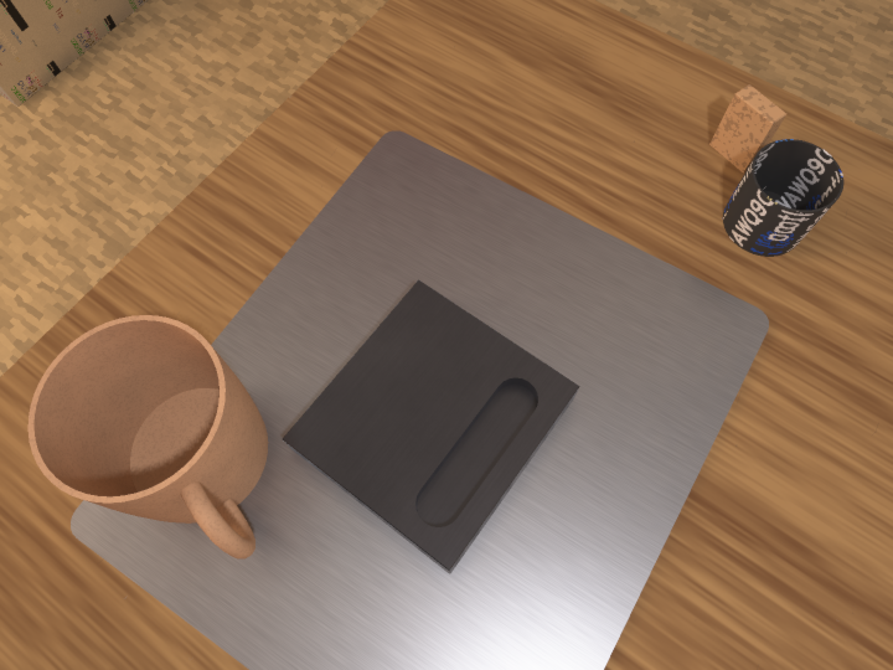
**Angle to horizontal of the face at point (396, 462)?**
0°.

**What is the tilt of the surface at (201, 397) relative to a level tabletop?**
0°.

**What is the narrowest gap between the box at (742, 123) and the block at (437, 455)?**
21 cm.

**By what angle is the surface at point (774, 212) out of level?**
90°.

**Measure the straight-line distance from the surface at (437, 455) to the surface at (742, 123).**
30 cm.

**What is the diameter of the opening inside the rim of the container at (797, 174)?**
5 cm.

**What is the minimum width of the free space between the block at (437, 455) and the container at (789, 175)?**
16 cm.

